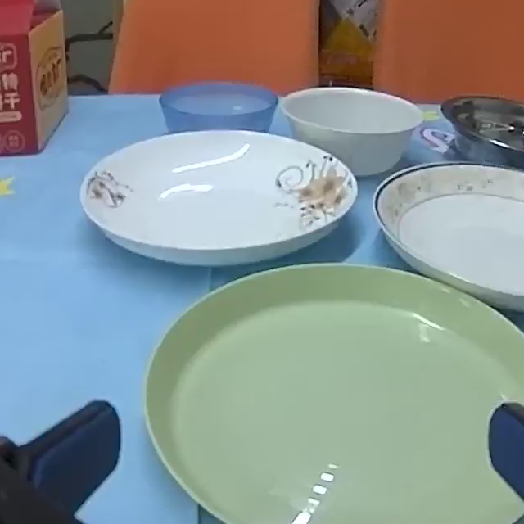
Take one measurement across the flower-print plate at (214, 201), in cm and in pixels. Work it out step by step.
Actual span ≈ 17.8 cm
Opposite edges: (79, 198), (356, 198)
Span in the image = 356 − 79 = 277 px
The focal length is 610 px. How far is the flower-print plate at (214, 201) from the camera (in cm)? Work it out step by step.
Distance = focal length × actual span ÷ span in the image = 610 × 17.8 ÷ 277 = 39.2 cm
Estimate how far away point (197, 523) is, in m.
0.209
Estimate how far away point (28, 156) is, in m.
0.484
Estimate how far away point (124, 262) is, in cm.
35.5
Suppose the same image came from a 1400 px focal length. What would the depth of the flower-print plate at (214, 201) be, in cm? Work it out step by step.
Distance = focal length × actual span ÷ span in the image = 1400 × 17.8 ÷ 277 = 90.0 cm
